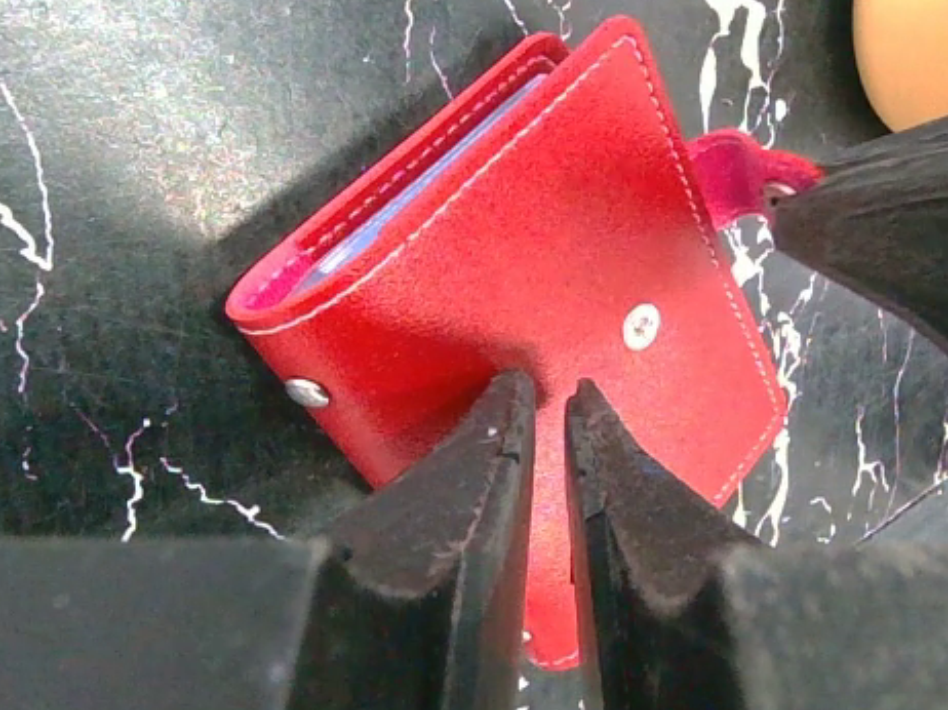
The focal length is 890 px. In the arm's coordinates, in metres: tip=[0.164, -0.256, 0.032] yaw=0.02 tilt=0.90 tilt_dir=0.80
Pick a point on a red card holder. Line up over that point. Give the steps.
Red card holder: at (546, 271)
Spot straight below the gripper: (478, 364)
Offset right in the picture: about 0.001 m
Offset up in the picture: about 0.021 m
Picture right, in the arm's axes = (cos(yaw), sin(yaw)) = (cos(0.02), sin(0.02)) = (1.000, 0.020)
Picture up, in the arm's axes = (-sin(yaw), cos(yaw)) = (-0.020, 1.000)
Move = offset right * picture right + offset up * picture up = 0.001 * (1.000, 0.020) + 0.021 * (-0.020, 1.000) = (0.001, 0.021) m
New position = tip + move = (0.164, -0.256) + (0.001, 0.021) = (0.165, -0.235) m
Distance to move = sqrt(0.001^2 + 0.021^2) = 0.021 m
Lined up before moving (within 0.02 m)? 0.021 >= 0.02, so no
